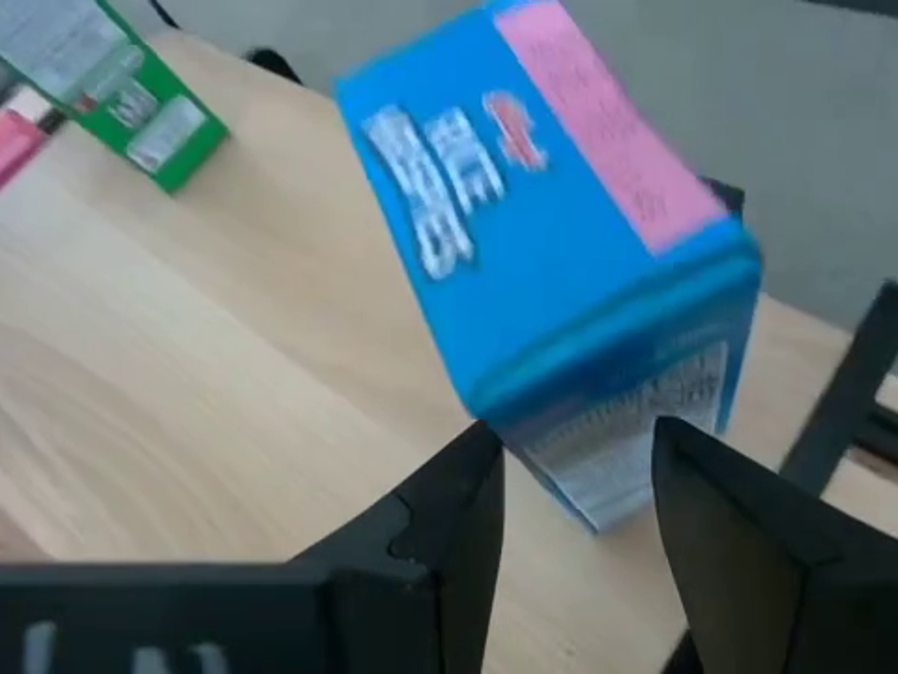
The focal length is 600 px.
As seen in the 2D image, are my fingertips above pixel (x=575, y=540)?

Yes.

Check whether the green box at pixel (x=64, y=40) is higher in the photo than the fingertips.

Yes.

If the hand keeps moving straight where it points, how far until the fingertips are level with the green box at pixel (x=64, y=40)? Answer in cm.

I'd say 15.4cm.

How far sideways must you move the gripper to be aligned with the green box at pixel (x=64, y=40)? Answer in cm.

Should be 18.5cm left.

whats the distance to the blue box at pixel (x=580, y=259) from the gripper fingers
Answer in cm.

Something like 4.2cm.

